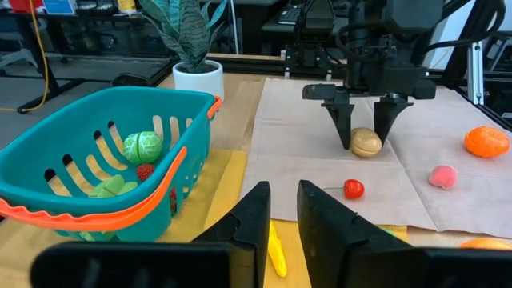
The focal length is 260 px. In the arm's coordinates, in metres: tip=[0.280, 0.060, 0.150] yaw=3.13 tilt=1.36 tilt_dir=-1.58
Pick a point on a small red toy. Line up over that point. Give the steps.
Small red toy: pixel (354, 187)
Where the gripper would land: below the image
Error right in the image: about 0.109 m
Error up in the image: about 0.158 m
Image right, in the arm's axes = (cos(yaw), sin(yaw)) = (cos(3.13), sin(3.13)) = (-1.000, 0.012)
Image up, in the arm's axes = (-sin(yaw), cos(yaw)) = (-0.012, -1.000)
Move = error right * image right + error up * image up = 0.109 * (-1.000, 0.012) + 0.158 * (-0.012, -1.000) = (-0.111, -0.157) m
Goal = tip + move = (0.280, 0.060) + (-0.111, -0.157) = (0.169, -0.097) m
Length of the move = sqrt((-0.111)^2 + (-0.157)^2) = 0.192 m
Lined up before moving (within 0.02 m)? 0.192 >= 0.02, so no
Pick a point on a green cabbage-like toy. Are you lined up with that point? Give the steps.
Green cabbage-like toy: pixel (142, 143)
Where the gripper would land: below the image
Error right in the image: about -0.167 m
Error up in the image: about 0.215 m
Image right, in the arm's axes = (cos(yaw), sin(yaw)) = (cos(3.13), sin(3.13)) = (-1.000, 0.012)
Image up, in the arm's axes = (-sin(yaw), cos(yaw)) = (-0.012, -1.000)
Move = error right * image right + error up * image up = -0.167 * (-1.000, 0.012) + 0.215 * (-0.012, -1.000) = (0.164, -0.217) m
Goal = tip + move = (0.280, 0.060) + (0.164, -0.217) = (0.444, -0.157) m
Length of the move = sqrt(0.164^2 + (-0.217)^2) = 0.272 m
Lined up (within 0.02 m)? 0.272 >= 0.02, so no
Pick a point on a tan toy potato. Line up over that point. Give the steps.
Tan toy potato: pixel (365, 140)
Where the gripper would land: below the image
Error right in the image: about 0.147 m
Error up in the image: about 0.244 m
Image right, in the arm's axes = (cos(yaw), sin(yaw)) = (cos(3.13), sin(3.13)) = (-1.000, 0.012)
Image up, in the arm's axes = (-sin(yaw), cos(yaw)) = (-0.012, -1.000)
Move = error right * image right + error up * image up = 0.147 * (-1.000, 0.012) + 0.244 * (-0.012, -1.000) = (-0.150, -0.242) m
Goal = tip + move = (0.280, 0.060) + (-0.150, -0.242) = (0.130, -0.182) m
Length of the move = sqrt((-0.150)^2 + (-0.242)^2) = 0.285 m
Lined up before moving (within 0.02 m)? 0.285 >= 0.02, so no
